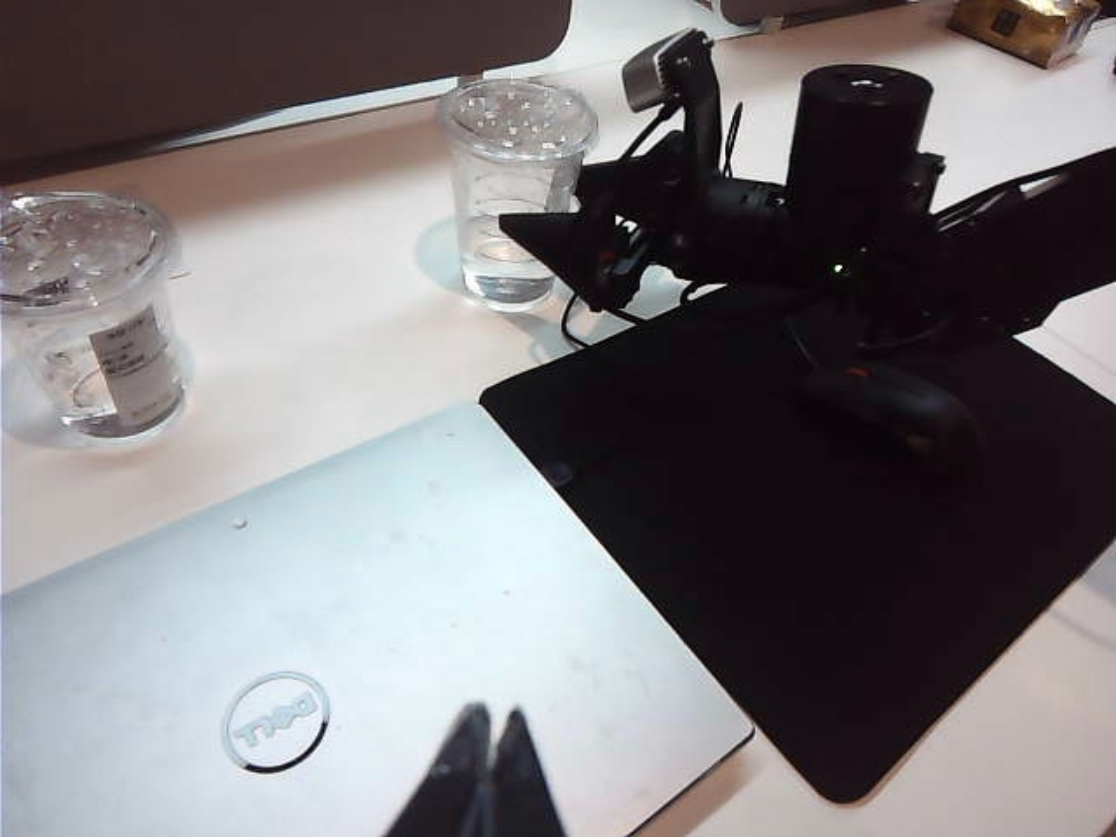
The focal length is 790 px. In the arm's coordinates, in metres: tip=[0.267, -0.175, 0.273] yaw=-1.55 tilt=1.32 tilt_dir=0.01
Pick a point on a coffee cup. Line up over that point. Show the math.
Coffee cup: pixel (510, 192)
Spot straight below the gripper: below the image
Error right in the image ~ -0.024 m
Error up in the image ~ 0.390 m
Image right, in the arm's axes = (cos(yaw), sin(yaw)) = (cos(-1.55), sin(-1.55)) = (0.021, -1.000)
Image up, in the arm's axes = (-sin(yaw), cos(yaw)) = (1.000, 0.021)
Move = error right * image right + error up * image up = -0.024 * (0.021, -1.000) + 0.390 * (1.000, 0.021) = (0.389, 0.032) m
Goal = tip + move = (0.267, -0.175) + (0.389, 0.032) = (0.656, -0.143) m
Length of the move = sqrt(0.389**2 + 0.032**2) = 0.390 m
Lined up already (within 0.02 m)? 0.390 >= 0.02, so no
